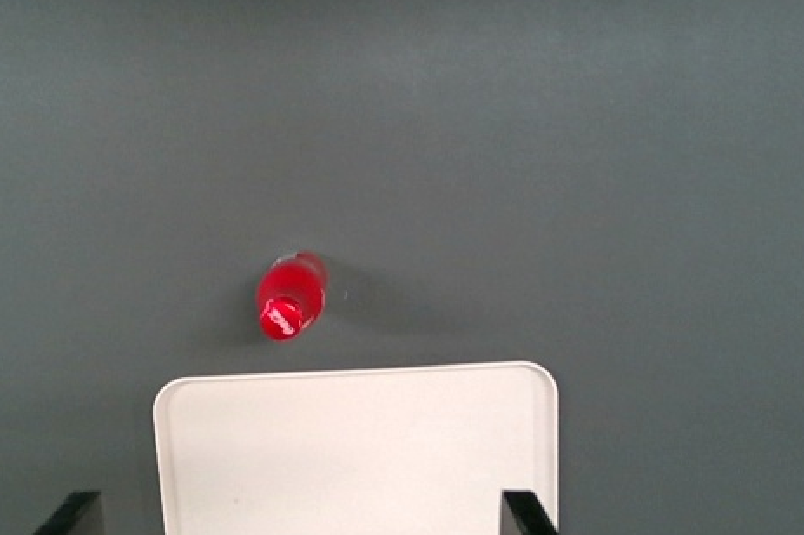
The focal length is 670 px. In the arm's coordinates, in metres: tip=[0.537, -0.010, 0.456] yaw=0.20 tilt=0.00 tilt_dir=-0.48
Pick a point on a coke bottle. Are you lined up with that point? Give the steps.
Coke bottle: pixel (292, 297)
Spot straight below the gripper: (329, 266)
Offset right in the image ≈ -0.023 m
Offset up in the image ≈ -0.004 m
Image right, in the arm's axes = (cos(yaw), sin(yaw)) = (cos(0.20), sin(0.20)) = (0.980, 0.199)
Image up, in the arm's axes = (-sin(yaw), cos(yaw)) = (-0.199, 0.980)
Move = offset right × image right + offset up × image up = -0.023 × (0.980, 0.199) + (-0.004) × (-0.199, 0.980) = (-0.022, -0.008) m
New position = tip + move = (0.537, -0.010) + (-0.022, -0.008) = (0.515, -0.018) m
Distance to move = √((-0.022)² + (-0.008)²) = 0.023 m
Lined up (within 0.02 m)? 0.023 ≥ 0.02, so no
